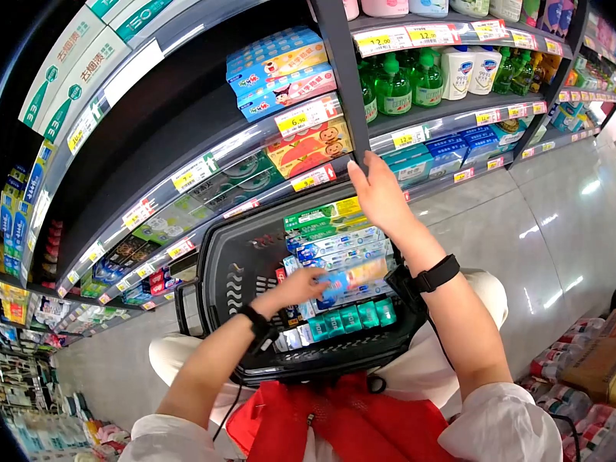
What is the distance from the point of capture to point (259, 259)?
2.345 feet

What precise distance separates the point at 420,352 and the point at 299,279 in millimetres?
257

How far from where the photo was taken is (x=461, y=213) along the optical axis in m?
0.769

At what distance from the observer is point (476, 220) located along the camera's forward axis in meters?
0.748

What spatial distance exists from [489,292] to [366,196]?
219mm

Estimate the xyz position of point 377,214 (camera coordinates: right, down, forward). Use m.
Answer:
(0.083, -0.021, 0.278)

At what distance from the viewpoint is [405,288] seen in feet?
0.923

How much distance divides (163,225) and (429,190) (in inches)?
32.32

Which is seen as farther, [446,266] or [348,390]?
[348,390]

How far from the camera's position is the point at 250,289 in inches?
26.94

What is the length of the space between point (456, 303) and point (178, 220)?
0.586 m

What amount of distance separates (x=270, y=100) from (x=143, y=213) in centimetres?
33.1

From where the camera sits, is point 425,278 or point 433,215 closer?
point 425,278

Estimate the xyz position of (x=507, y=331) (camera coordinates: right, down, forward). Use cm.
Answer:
(80.9, 39.8, 64.3)

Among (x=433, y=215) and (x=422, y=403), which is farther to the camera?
(x=433, y=215)

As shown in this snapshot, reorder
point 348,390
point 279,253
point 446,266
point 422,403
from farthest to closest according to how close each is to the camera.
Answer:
1. point 279,253
2. point 348,390
3. point 422,403
4. point 446,266

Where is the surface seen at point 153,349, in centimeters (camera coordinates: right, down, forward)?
(-34.9, 25.2, 39.5)

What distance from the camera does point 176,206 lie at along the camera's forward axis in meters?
0.475

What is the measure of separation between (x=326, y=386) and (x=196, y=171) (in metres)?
0.477

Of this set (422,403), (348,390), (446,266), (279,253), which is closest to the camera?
(446,266)

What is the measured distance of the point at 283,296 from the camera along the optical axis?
41.7cm

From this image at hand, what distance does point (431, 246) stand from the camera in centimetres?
25.3

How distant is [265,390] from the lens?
362 millimetres
